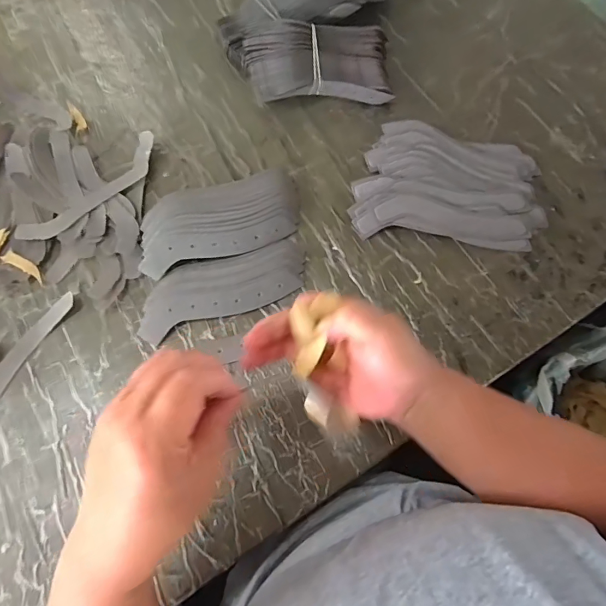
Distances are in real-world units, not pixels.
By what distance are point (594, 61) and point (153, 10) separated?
589 millimetres

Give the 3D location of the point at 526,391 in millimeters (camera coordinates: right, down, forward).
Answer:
(264, 102, 518)

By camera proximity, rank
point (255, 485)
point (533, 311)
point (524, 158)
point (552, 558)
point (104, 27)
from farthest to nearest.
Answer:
point (104, 27) > point (524, 158) > point (533, 311) > point (255, 485) > point (552, 558)

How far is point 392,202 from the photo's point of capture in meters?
0.46

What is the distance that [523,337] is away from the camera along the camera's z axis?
432 millimetres

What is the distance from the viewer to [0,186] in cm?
46.1

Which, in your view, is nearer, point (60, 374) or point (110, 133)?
point (60, 374)

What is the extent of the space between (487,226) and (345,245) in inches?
6.02

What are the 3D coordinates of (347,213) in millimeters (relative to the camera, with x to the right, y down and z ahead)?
(50, -103, 471)

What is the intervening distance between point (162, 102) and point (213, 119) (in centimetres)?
7.3

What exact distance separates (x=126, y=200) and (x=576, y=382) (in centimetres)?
77.0

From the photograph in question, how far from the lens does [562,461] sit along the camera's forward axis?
32.1 cm

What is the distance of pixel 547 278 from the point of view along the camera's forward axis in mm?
450

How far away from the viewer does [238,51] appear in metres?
0.51

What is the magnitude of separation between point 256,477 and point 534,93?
0.55 metres

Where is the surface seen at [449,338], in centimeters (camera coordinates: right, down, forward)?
(14.8, 3.4, 43.6)

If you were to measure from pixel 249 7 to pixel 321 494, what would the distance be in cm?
54.6

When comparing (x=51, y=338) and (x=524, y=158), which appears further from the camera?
(x=524, y=158)

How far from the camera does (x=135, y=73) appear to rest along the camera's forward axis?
1.749 ft

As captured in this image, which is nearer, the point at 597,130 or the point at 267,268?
the point at 267,268

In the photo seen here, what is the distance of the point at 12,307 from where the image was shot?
0.44 m

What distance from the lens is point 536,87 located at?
0.52 m

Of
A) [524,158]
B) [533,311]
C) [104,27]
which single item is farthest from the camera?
[104,27]
